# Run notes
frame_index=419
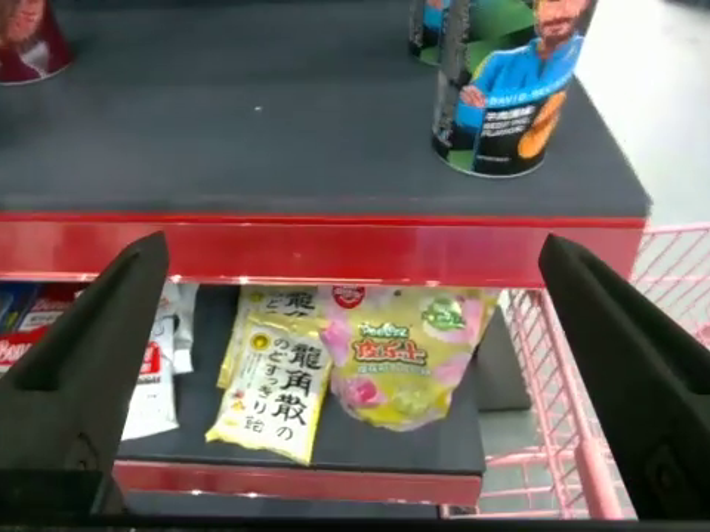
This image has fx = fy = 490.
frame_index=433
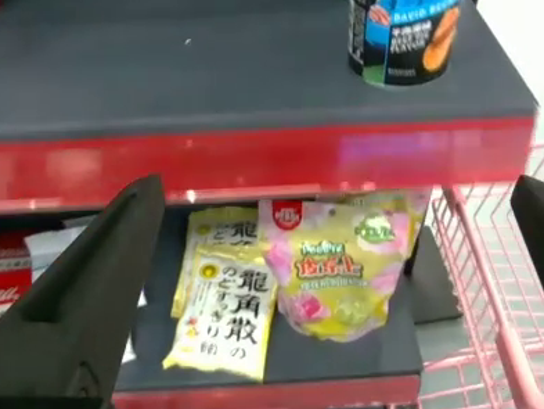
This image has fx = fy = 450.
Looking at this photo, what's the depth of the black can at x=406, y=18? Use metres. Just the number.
0.247
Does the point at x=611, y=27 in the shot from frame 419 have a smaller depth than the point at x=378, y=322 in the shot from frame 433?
Nope.
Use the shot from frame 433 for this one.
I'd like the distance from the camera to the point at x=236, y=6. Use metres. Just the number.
0.381
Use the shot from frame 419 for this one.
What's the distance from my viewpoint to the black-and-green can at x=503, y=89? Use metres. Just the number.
0.240
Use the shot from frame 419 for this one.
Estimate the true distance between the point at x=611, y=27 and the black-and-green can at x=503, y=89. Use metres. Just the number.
2.659
